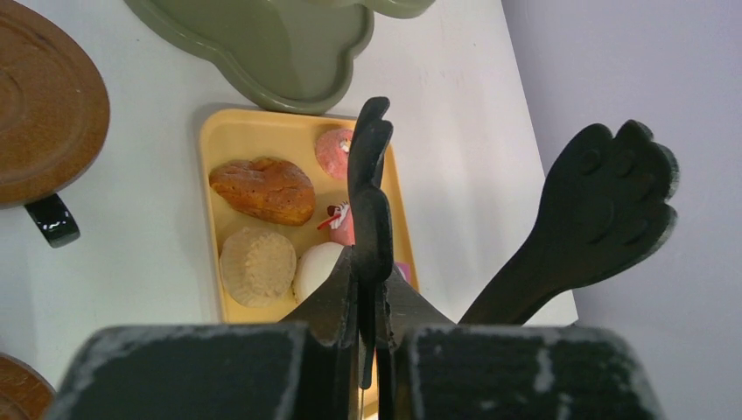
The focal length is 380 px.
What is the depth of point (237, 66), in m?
0.350
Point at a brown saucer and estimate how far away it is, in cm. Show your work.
Location: (44, 105)
Endpoints: (55, 24), (55, 192)
Apparent size = 192 - 24 = 168 px
True size ≈ 8.9 cm
Distance = focal length · true size / apparent size = 380 · 8.9 / 168 = 20.1 cm
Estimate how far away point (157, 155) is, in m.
0.304
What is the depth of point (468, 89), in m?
0.613
